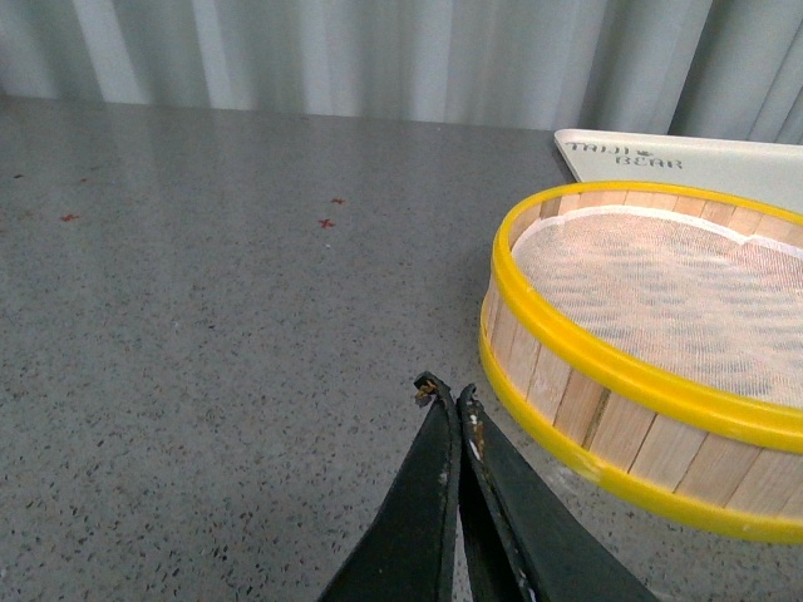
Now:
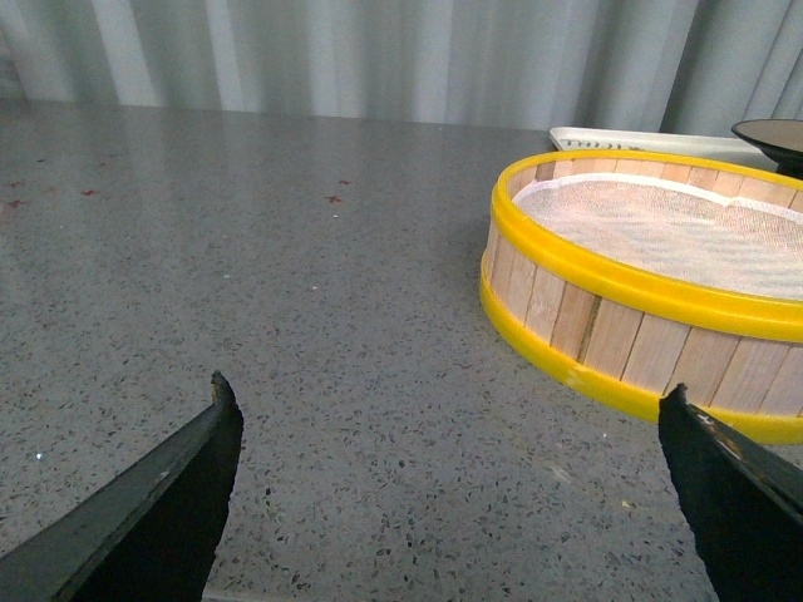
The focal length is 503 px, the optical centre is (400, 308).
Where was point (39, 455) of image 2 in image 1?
[3, 572]
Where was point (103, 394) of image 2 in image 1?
[75, 487]
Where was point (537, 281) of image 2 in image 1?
[541, 359]
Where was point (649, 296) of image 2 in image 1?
[663, 398]
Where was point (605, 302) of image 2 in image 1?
[614, 396]
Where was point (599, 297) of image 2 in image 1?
[608, 390]
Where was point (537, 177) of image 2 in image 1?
[542, 214]
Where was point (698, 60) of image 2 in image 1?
[711, 57]
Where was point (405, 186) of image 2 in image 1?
[402, 205]
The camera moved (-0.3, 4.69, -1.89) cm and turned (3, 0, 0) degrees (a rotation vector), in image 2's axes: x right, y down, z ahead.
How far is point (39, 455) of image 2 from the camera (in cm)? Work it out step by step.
In image 1: (3, 572)
Lens distortion: small
Without the rotation = (3, 572) rotated by (-3, 0, 0) degrees = (-9, 607)
Disparity in y = 607 − 455 = 152 px
Pixels from centre = 607 − 308 = 299 px
Depth = (focal length × move down − pixels from centre × move ahead) ÷ disparity = (503 × 4.69 − 299 × (-1.89)) ÷ 152 = (2359.07 − (-565.11)) ÷ 152 = 2924.18 ÷ 152 = 19.2 cm
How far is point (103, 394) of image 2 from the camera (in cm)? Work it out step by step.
In image 1: (75, 487)
Lens distortion: small
Without the rotation = (75, 487) rotated by (-3, 0, 0) degrees = (68, 517)
Disparity in y = 517 − 394 = 123 px
Pixels from centre = 517 − 308 = 209 px
Depth = (focal length × move down − pixels from centre × move ahead) ÷ disparity = (503 × 4.69 − 209 × (-1.89)) ÷ 123 = (2359.07 − (-395.01)) ÷ 123 = 2754.08 ÷ 123 = 22.4 cm
